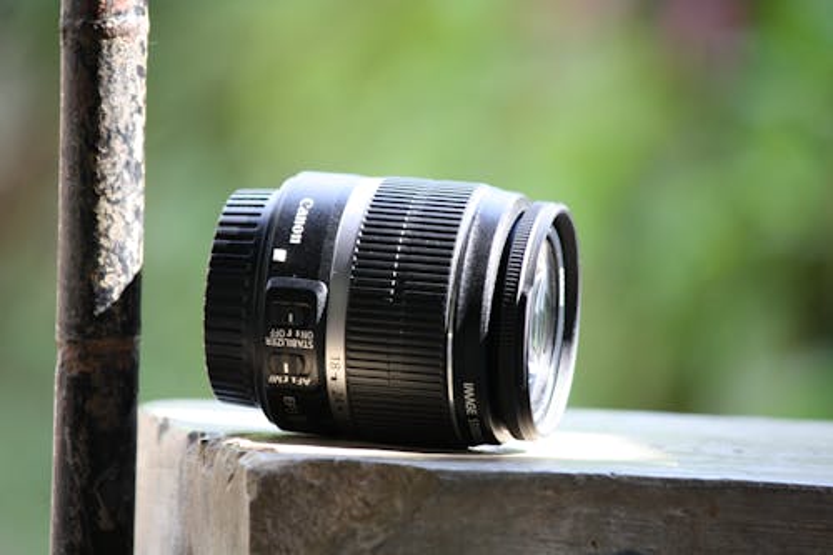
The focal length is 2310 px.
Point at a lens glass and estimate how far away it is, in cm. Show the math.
Location: (542, 330)
Endpoints: (537, 422), (547, 240)
Apparent size = sqrt((547 - 537)^2 + (422 - 240)^2) = 182 px
True size ≈ 4.9 cm
Depth = focal length * true size / apparent size = 2310 * 4.9 / 182 = 62.2 cm
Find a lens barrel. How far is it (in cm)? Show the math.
Location: (395, 309)
Endpoints: (205, 292), (575, 325)
Apparent size = sqrt((575 - 205)^2 + (325 - 292)^2) = 371 px
True size ≈ 9.6 cm
Depth = focal length * true size / apparent size = 2310 * 9.6 / 371 = 59.8 cm
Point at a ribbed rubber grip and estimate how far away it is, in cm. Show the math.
Location: (402, 312)
Endpoints: (392, 439), (415, 182)
Apparent size = sqrt((415 - 392)^2 + (439 - 182)^2) = 258 px
True size ≈ 6.6 cm
Depth = focal length * true size / apparent size = 2310 * 6.6 / 258 = 59.1 cm
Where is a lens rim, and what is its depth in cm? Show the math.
Location: (520, 319)
Endpoints: (525, 439), (543, 204)
Apparent size = sqrt((543 - 525)^2 + (439 - 204)^2) = 236 px
True size ≈ 6.1 cm
Depth = focal length * true size / apparent size = 2310 * 6.1 / 236 = 59.7 cm
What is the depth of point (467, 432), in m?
0.599
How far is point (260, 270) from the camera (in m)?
0.598
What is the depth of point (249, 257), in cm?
59.9
